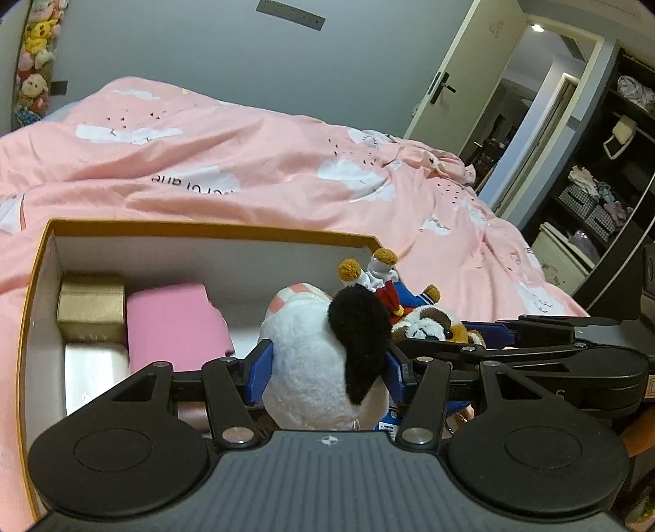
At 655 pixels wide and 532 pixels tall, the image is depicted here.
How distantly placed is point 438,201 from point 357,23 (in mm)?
1502

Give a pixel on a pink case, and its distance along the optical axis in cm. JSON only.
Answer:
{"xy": [176, 323], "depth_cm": 21.3}

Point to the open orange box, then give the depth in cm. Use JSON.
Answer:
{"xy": [205, 235], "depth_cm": 22.4}

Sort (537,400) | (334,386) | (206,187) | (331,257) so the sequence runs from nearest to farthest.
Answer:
(537,400) < (334,386) < (331,257) < (206,187)

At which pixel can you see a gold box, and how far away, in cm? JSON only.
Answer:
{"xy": [90, 307], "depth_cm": 18.0}

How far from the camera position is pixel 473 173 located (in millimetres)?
1396

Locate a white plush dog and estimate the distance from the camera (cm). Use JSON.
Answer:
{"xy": [315, 360], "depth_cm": 12.6}

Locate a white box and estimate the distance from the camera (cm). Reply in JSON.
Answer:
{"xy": [94, 373], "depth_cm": 17.6}

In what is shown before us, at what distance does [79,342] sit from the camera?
18.1cm

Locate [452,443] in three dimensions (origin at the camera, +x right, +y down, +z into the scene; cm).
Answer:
(2.6, 3.6, 5.4)

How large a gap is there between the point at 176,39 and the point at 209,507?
1.99m

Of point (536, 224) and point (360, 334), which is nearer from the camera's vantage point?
point (360, 334)

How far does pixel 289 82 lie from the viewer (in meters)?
1.64

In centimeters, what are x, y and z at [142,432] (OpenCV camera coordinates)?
(-4.3, 3.6, 5.3)

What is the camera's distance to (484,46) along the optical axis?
155.0 centimetres

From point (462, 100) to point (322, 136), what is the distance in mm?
1835

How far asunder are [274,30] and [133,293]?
1.87m

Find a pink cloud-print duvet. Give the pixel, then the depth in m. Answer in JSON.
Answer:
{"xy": [246, 172], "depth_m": 0.488}

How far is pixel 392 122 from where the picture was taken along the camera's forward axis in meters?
2.00

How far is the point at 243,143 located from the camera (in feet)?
1.67

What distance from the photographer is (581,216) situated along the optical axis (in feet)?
5.17

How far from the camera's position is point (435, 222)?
0.70m

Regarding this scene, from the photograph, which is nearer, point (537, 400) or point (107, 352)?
point (537, 400)
